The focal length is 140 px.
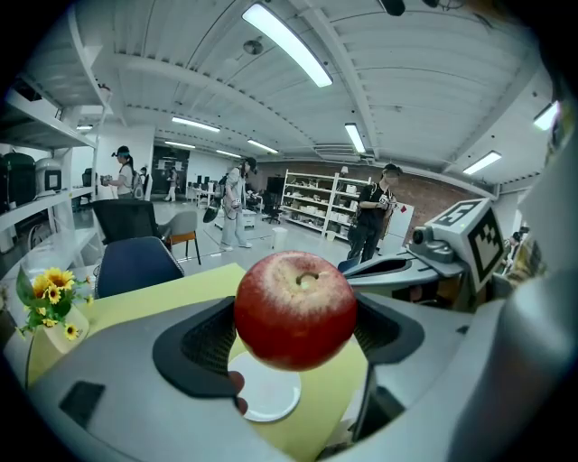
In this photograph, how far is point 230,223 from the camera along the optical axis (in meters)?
2.080

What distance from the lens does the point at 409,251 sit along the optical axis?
15.6 centimetres

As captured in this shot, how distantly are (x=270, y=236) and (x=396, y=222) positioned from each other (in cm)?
325.1

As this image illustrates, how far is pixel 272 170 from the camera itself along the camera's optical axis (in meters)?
5.690

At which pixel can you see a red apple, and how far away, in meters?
(297,309), 0.055 meters

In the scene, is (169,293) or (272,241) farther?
(272,241)

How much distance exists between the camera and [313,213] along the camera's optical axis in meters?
4.513

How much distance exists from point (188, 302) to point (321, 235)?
420.1cm

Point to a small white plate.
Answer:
(268, 400)

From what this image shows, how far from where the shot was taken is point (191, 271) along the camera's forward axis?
1.511m

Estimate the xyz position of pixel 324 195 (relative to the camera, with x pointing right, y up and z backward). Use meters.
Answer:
(1.179, 1.214, -4.530)

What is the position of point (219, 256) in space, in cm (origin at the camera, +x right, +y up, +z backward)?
(-112.6, -41.5, -198.7)

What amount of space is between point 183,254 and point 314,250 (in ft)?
8.308

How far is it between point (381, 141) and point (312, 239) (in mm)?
3169

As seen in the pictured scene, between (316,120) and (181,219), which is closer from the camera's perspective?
(181,219)

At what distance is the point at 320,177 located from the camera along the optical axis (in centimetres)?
425.8

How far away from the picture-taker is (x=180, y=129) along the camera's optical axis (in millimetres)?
3319

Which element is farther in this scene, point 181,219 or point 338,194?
point 338,194

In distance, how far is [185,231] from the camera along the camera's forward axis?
1301mm
